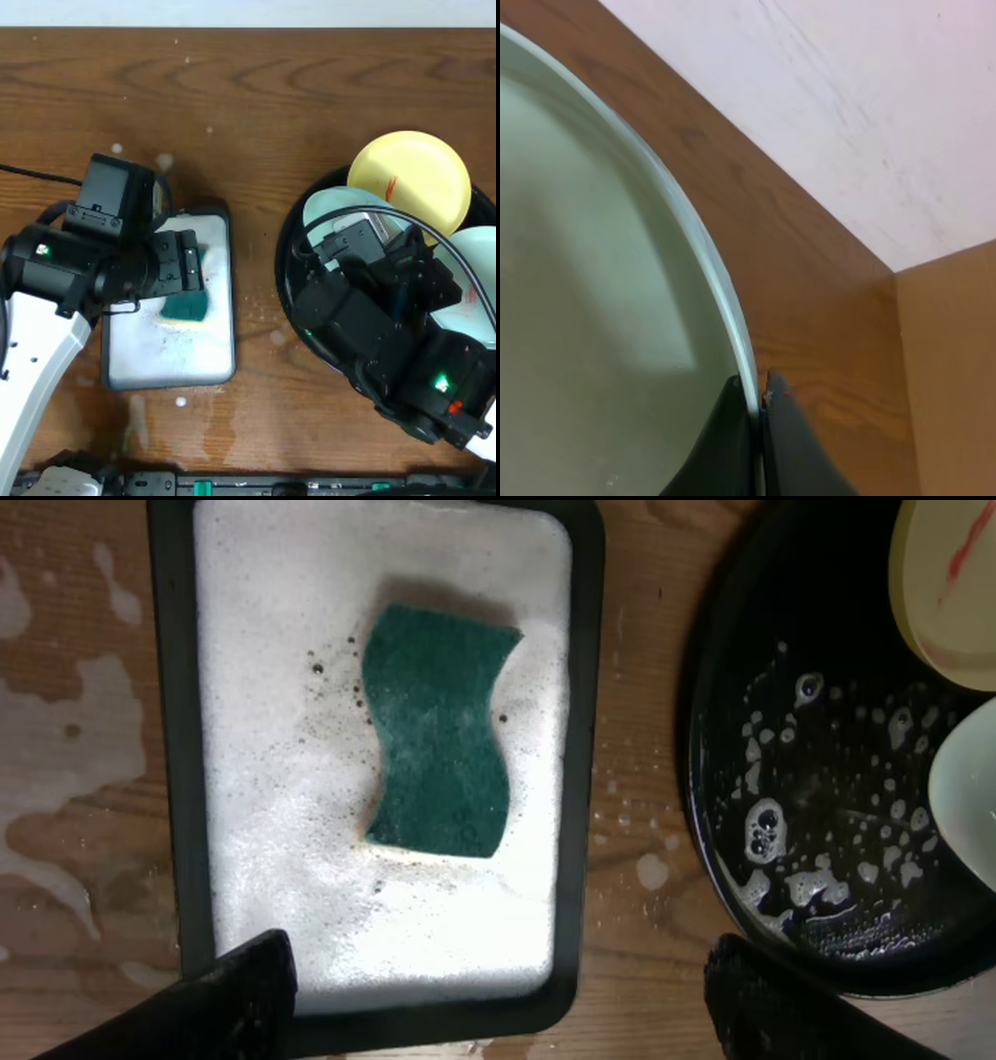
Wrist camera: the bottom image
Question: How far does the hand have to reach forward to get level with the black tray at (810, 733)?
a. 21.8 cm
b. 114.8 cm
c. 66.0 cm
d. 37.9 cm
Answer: a

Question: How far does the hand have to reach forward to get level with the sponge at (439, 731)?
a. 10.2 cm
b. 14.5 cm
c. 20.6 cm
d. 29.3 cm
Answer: b

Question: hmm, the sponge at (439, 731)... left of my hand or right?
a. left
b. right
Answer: a

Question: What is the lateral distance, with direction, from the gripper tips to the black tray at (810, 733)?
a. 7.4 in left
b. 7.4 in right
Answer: b

